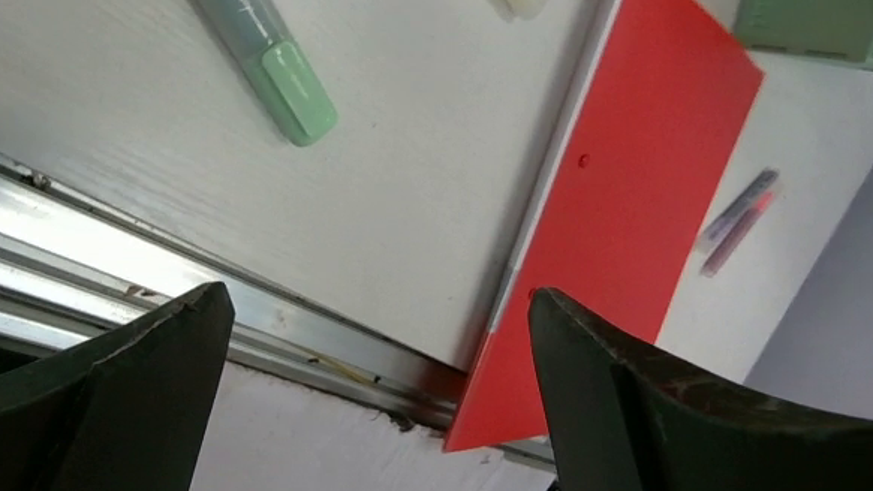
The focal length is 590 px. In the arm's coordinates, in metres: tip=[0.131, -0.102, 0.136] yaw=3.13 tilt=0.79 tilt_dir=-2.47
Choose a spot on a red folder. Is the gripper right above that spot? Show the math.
Red folder: pixel (650, 165)
Going straight down, the gripper lands at: (201, 174)
Error right in the picture ≈ 0.302 m
Error up in the picture ≈ -0.049 m
Picture right, in the arm's axes = (cos(yaw), sin(yaw)) = (cos(3.13), sin(3.13)) = (-1.000, 0.012)
Picture up, in the arm's axes = (-sin(yaw), cos(yaw)) = (-0.012, -1.000)
Move = error right * picture right + error up * picture up = 0.302 * (-1.000, 0.012) + (-0.049) * (-0.012, -1.000) = (-0.301, 0.053) m
New position = tip + move = (0.131, -0.102) + (-0.301, 0.053) = (-0.170, -0.049) m
Distance to move = sqrt((-0.301)^2 + 0.053^2) = 0.306 m
Lined up (within 0.02 m)? 0.306 >= 0.02, so no
